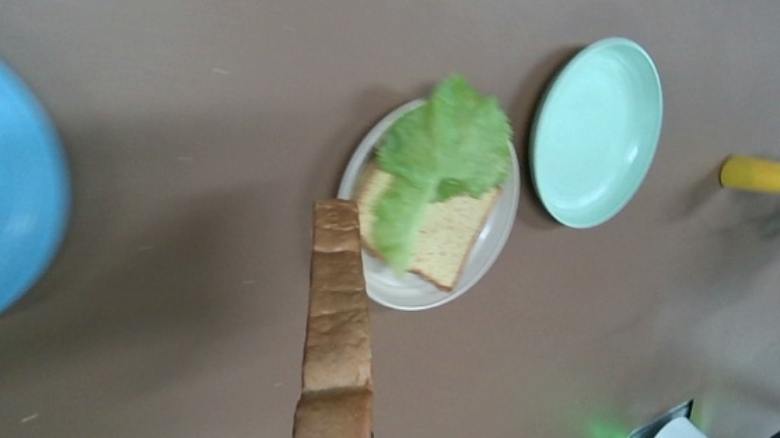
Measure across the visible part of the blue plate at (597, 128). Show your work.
Physical size ≈ 20.0 cm
Edges: (569, 226), (622, 40)
Size in pixels = √((622 - 569)² + (226 - 40)²) = 193 px
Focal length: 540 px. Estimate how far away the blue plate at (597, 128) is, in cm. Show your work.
Distance = focal length · physical size / size in pixels = 540 · 20.0 / 193 = 56.0 cm
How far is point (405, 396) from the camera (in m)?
0.60
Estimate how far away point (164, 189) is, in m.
0.40
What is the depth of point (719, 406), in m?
1.07
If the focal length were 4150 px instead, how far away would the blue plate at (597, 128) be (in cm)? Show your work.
Distance = focal length · physical size / size in pixels = 4150 · 20.0 / 193 = 430.1 cm
